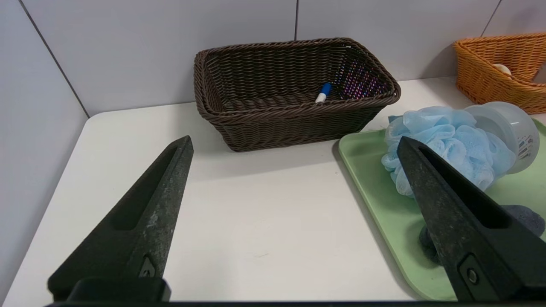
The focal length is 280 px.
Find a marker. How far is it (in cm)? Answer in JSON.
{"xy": [326, 86], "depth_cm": 53.8}
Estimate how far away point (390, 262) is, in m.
0.317
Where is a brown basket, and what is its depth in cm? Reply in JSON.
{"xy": [260, 80], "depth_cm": 52.5}
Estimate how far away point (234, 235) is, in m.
0.344
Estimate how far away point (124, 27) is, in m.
0.435
